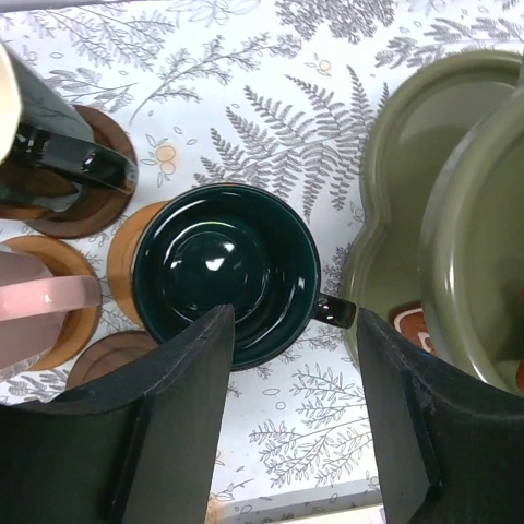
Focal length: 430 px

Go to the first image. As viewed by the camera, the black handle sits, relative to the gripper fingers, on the left.
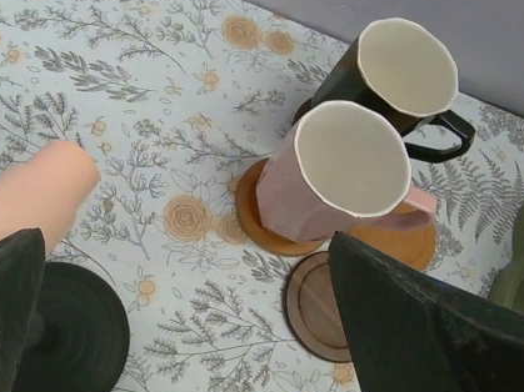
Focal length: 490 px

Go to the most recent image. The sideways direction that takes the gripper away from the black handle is left.
